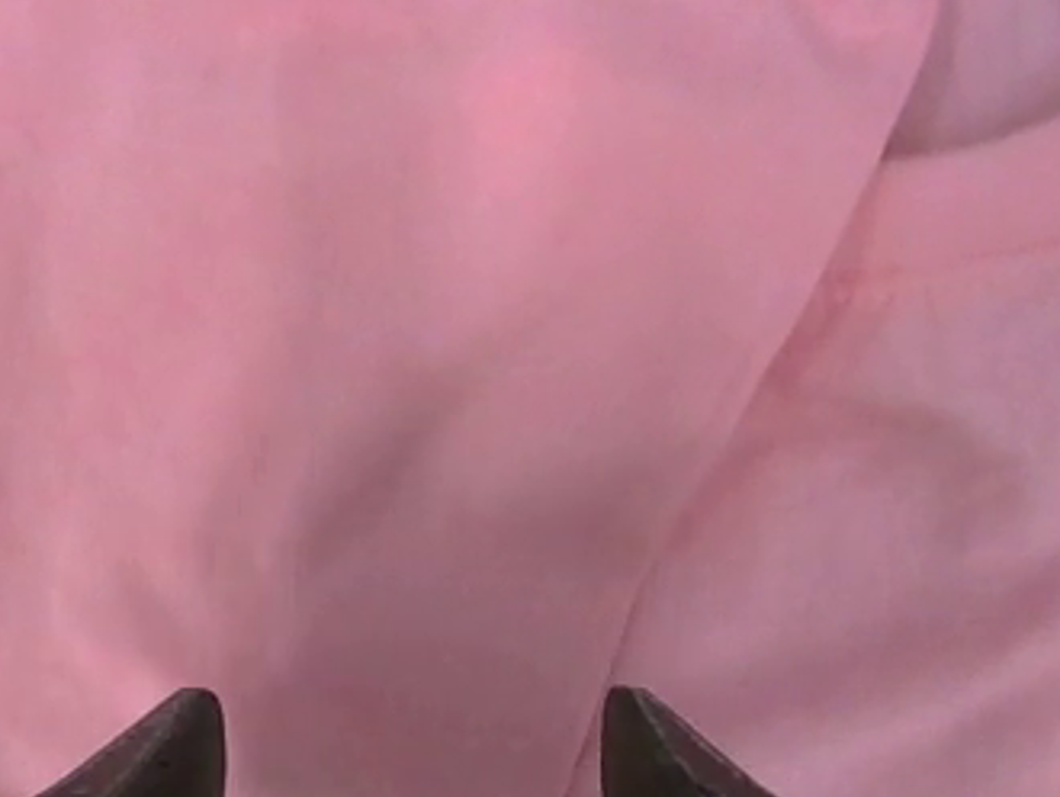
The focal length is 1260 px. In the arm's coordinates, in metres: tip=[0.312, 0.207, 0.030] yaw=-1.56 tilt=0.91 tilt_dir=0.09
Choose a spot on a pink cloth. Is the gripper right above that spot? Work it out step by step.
Pink cloth: at (403, 258)
Spot straight below the gripper: (426, 702)
Offset right in the image ≈ -0.003 m
Offset up in the image ≈ 0.058 m
Image right, in the arm's axes = (cos(yaw), sin(yaw)) = (cos(-1.56), sin(-1.56)) = (0.011, -1.000)
Image up, in the arm's axes = (-sin(yaw), cos(yaw)) = (1.000, 0.011)
Move = offset right × image right + offset up × image up = -0.003 × (0.011, -1.000) + 0.058 × (1.000, 0.011) = (0.058, 0.004) m
New position = tip + move = (0.312, 0.207) + (0.058, 0.004) = (0.370, 0.211) m
Distance to move = √(0.058² + 0.004²) = 0.058 m
Lined up (within 0.02 m)? 0.058 ≥ 0.02, so no
